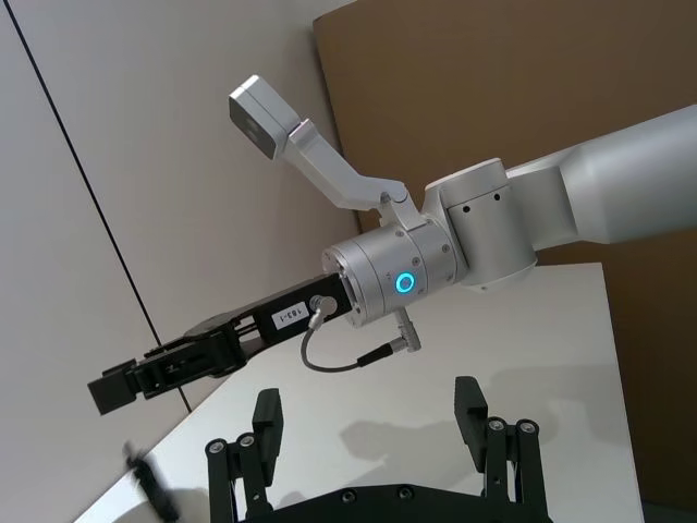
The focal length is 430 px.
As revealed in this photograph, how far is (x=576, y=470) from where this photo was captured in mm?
361

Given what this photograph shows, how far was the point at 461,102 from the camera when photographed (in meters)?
0.763

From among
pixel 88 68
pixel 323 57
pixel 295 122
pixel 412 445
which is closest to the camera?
pixel 295 122

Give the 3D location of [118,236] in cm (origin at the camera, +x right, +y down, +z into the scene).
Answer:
(-27.5, -2.2, 50.6)

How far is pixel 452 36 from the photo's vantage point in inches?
28.61

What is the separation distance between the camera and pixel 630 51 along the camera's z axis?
0.624 m

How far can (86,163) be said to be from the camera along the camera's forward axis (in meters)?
0.479

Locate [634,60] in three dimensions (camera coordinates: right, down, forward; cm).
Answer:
(41.8, -28.7, 62.6)

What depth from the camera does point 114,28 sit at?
0.509 meters

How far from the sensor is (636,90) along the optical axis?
2.098 feet

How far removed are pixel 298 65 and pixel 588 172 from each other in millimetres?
694

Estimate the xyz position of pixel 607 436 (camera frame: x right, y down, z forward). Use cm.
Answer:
(23.4, 16.5, 38.7)

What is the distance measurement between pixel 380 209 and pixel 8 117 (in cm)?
38.8

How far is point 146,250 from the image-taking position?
1.762ft

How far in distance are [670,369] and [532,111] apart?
0.531 meters

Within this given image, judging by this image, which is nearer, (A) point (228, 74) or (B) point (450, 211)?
(B) point (450, 211)

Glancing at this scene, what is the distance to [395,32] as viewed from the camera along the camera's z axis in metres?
0.768

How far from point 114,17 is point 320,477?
0.569 meters

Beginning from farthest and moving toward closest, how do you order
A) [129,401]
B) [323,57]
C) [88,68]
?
1. [323,57]
2. [88,68]
3. [129,401]

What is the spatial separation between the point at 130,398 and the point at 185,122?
47.7cm

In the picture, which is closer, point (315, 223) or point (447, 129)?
point (447, 129)

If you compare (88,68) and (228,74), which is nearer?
(88,68)

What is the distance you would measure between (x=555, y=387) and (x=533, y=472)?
0.366 m
